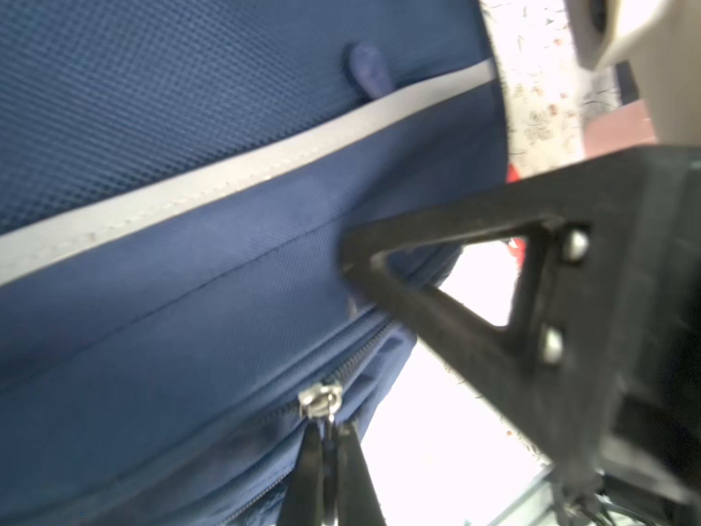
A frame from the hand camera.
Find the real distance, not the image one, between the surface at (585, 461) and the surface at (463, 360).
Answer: 30 millimeters
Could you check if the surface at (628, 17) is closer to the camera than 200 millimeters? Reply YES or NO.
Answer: YES
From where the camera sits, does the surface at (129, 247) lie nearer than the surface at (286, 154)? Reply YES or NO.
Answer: YES
